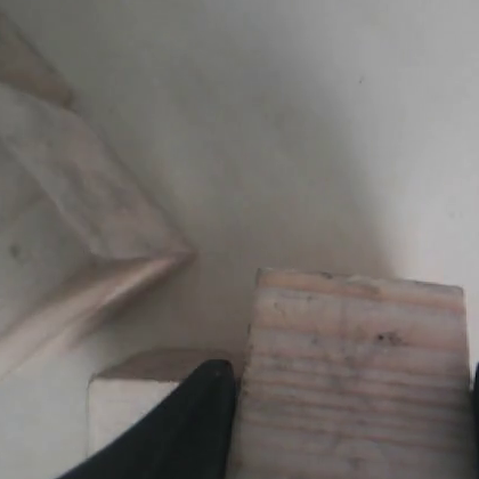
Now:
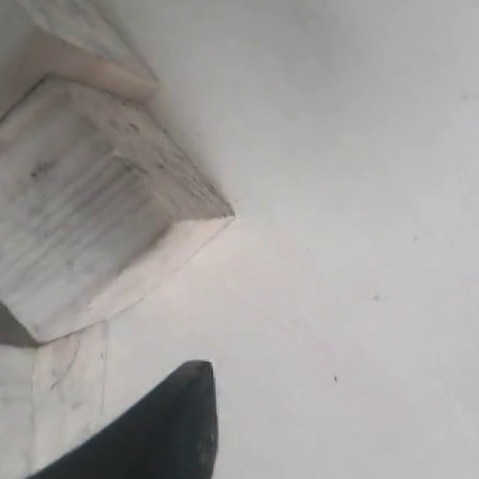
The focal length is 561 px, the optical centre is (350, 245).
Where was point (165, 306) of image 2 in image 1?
hidden
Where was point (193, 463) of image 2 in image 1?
on the gripper
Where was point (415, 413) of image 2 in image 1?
out of view
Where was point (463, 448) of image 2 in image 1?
out of view
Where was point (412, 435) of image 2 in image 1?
out of view
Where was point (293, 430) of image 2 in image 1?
out of view
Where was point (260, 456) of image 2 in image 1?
out of view
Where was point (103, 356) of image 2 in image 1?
out of view
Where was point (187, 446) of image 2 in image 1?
on the gripper
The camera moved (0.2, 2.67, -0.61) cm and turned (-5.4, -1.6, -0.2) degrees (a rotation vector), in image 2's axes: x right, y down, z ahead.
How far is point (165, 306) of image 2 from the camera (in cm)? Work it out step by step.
In image 1: hidden, so can't triangulate
Depth by eye: about 20.1 cm
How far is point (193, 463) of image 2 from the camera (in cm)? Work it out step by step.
In image 1: it moves with the camera, so can't triangulate
Depth by eye: about 10.3 cm
